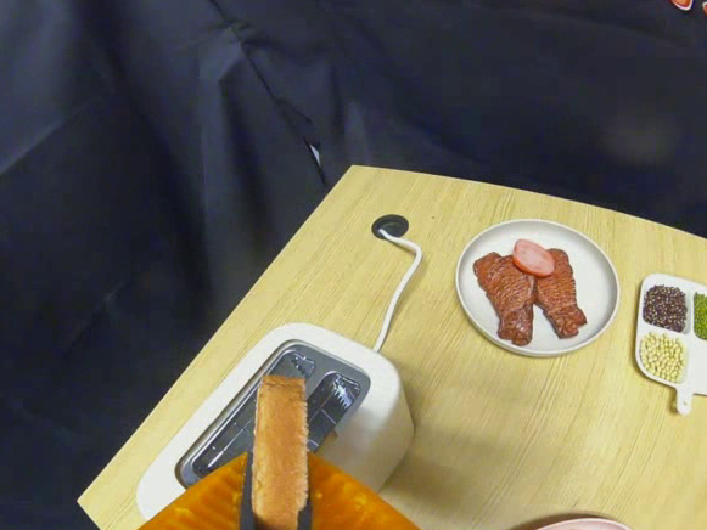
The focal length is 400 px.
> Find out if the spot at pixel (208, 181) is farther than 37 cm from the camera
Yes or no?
yes
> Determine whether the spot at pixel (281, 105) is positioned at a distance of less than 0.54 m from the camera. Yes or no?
no
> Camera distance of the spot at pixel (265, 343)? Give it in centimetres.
Maybe 30.1 cm.
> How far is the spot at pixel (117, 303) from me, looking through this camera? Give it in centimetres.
Looks like 76.3 cm.
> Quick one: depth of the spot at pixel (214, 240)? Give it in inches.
Depth: 38.6 in.
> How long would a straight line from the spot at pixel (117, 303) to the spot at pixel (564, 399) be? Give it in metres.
Estimated: 0.851 m.
